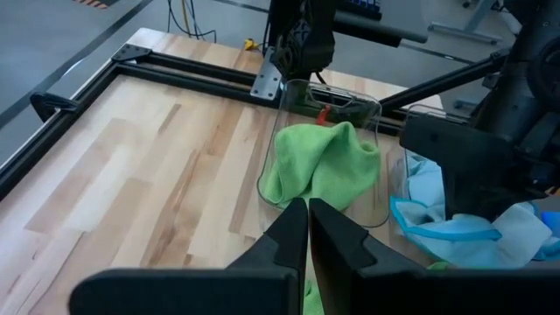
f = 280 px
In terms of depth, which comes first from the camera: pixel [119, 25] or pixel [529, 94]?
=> pixel [529, 94]
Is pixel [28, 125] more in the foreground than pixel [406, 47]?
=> Yes
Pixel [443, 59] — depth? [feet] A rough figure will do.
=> 8
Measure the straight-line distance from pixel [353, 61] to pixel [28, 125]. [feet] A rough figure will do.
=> 7
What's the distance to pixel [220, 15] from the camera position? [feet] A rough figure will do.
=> 8
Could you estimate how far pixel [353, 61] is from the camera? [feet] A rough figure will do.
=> 8
